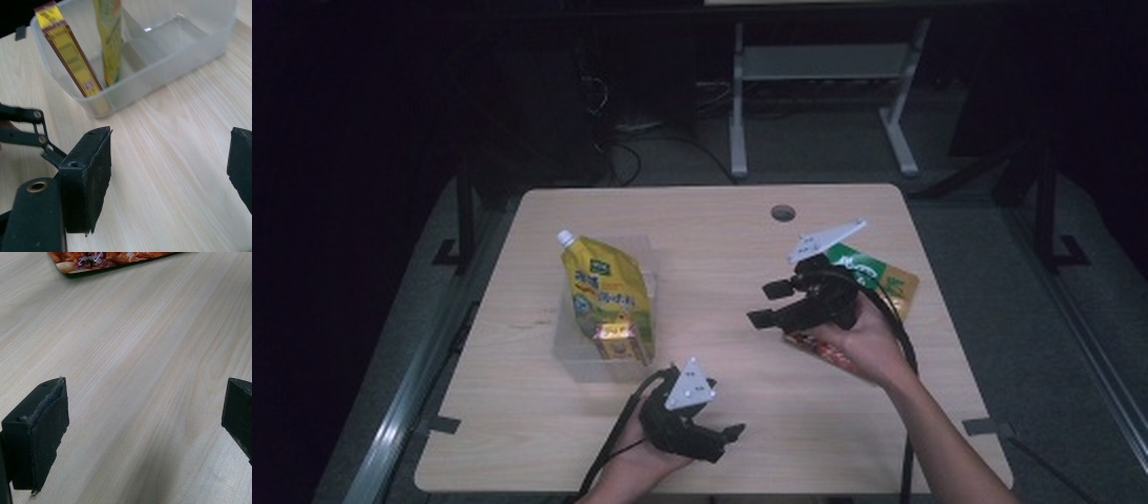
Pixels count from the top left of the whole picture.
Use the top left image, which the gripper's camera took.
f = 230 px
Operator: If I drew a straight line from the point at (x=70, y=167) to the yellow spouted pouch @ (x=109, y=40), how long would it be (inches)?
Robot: about 7.7 inches
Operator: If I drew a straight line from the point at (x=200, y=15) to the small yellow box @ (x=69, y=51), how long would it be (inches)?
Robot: about 9.0 inches
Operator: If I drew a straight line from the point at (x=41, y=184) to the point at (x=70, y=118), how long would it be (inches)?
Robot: about 10.1 inches
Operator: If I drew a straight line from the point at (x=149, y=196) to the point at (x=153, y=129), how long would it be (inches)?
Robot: about 3.2 inches
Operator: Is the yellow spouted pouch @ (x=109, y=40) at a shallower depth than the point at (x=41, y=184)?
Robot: no
